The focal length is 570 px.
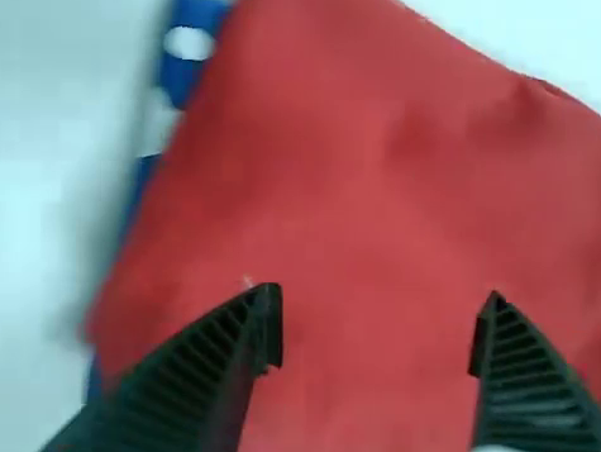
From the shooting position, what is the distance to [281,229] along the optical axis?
0.186 metres

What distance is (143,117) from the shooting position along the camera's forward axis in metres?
0.189

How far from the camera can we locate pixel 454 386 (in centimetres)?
21.0

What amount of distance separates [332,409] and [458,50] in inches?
5.15

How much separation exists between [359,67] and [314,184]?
0.131 feet

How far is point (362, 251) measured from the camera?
19.3 cm

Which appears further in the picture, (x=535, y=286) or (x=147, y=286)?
(x=535, y=286)

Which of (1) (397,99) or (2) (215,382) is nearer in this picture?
(2) (215,382)

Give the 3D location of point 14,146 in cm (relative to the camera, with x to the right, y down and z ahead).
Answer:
(-9.2, -2.6, 18.7)

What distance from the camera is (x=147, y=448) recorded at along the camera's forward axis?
0.278 feet

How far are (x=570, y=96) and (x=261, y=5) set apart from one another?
0.113 m

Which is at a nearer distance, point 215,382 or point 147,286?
point 215,382

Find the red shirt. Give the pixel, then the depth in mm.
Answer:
(405, 184), 192 mm

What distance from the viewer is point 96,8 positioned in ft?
0.596

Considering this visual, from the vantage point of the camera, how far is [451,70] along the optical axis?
0.617 feet

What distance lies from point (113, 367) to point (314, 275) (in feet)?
0.230

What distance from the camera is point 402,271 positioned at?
0.650 ft

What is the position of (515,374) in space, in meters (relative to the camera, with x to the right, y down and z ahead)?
(0.037, 0.025, 0.097)
